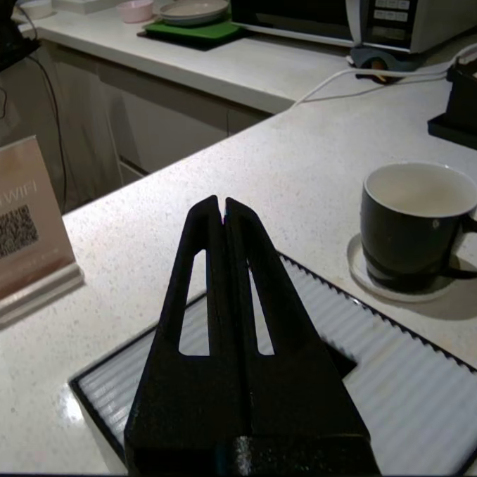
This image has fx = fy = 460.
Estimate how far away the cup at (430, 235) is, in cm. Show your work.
True size ≈ 10.6 cm
Opposite edges: (416, 163), (439, 276)
Apparent size = √((439 - 416)² + (276 - 163)²) = 115 px
Distance = focal length · true size / apparent size = 460 · 10.6 / 115 = 42.4 cm
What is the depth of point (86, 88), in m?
1.518
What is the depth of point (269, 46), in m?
1.051
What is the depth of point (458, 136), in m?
0.616
